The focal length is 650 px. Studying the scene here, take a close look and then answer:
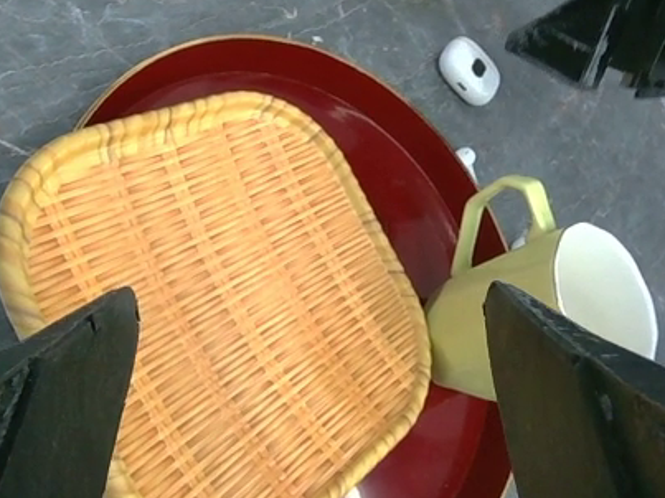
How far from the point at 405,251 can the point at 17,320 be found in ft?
0.792

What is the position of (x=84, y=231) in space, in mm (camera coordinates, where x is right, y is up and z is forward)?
(-104, 7, 268)

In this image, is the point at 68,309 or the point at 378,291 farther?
the point at 378,291

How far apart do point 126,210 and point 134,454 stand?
0.341 feet

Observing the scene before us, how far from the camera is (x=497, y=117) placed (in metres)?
0.530

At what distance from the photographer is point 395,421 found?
1.099 ft

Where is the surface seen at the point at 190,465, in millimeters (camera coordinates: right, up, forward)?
(-58, -89, 267)

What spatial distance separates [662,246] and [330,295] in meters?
0.428

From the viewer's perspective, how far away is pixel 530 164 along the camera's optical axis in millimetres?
538

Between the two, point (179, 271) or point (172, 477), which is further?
point (179, 271)

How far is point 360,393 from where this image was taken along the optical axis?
33.6 cm

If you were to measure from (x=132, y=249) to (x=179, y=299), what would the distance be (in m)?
0.031

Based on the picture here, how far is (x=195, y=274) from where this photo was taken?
1.002 ft

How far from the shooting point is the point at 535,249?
323 millimetres

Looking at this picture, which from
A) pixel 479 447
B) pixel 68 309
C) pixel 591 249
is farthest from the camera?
pixel 479 447

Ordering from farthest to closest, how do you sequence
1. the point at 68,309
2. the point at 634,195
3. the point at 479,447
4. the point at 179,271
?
the point at 634,195 → the point at 479,447 → the point at 179,271 → the point at 68,309

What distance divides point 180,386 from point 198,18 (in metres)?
0.218

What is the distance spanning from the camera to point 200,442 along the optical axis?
27.5 cm

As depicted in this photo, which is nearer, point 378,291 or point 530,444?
point 530,444

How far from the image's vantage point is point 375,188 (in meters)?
0.414

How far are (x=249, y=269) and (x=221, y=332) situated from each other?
37 mm

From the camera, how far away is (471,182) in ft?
1.428

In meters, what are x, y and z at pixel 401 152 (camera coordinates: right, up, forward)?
(0.047, 0.066, 0.439)
